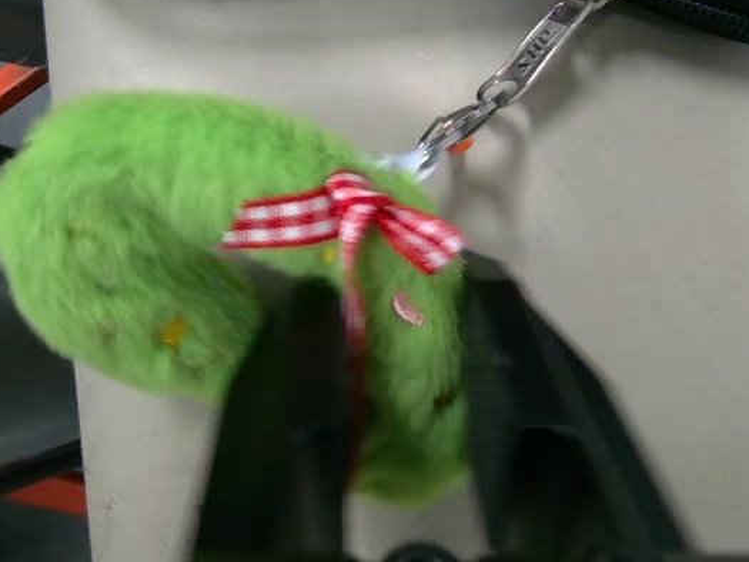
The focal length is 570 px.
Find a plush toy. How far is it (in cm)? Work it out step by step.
Position in the image: (134, 213)
Endpoints: (196, 395), (318, 128)
Apparent size = sqrt((318 - 196)^2 + (395 - 128)^2) = 294 px
Physical size: about 4.7 cm
Distance = focal length * physical size / apparent size = 570 * 4.7 / 294 = 9.1 cm
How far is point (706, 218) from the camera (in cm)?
11.7
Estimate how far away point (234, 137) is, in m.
0.09
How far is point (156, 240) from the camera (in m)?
0.09
